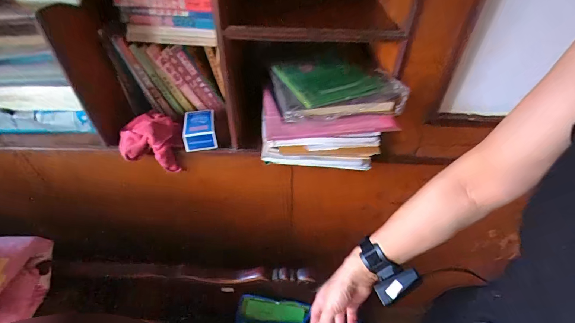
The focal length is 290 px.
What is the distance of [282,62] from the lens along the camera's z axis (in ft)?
1.80

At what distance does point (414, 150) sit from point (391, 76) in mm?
188

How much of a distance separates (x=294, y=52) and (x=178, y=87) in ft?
0.94

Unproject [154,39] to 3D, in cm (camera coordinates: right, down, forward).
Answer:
(-26.2, -24.1, 56.9)

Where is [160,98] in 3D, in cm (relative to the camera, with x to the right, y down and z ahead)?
(-29.1, -14.5, 66.4)

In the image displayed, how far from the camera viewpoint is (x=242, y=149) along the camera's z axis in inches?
25.40

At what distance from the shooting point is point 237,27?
44.3 centimetres

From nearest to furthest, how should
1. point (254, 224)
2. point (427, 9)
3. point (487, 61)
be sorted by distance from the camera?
point (427, 9) → point (487, 61) → point (254, 224)

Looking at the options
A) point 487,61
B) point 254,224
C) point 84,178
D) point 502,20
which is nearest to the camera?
point 502,20

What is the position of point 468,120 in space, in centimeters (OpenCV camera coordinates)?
(35.2, -8.0, 56.2)

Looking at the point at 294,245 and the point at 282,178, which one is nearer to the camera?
the point at 282,178

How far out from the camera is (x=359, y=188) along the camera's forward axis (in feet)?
2.38

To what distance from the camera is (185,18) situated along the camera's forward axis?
0.54m

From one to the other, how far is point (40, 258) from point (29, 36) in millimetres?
436

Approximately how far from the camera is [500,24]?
0.49 m

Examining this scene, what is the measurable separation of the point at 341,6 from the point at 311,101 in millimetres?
167

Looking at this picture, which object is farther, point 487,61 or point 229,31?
point 487,61

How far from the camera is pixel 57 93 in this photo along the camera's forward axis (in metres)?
0.57

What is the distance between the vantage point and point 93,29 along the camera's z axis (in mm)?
538

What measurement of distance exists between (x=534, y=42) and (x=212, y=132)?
0.62 m

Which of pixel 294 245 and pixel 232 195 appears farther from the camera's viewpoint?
pixel 294 245

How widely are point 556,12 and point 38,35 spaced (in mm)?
862

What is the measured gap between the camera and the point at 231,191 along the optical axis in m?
0.71
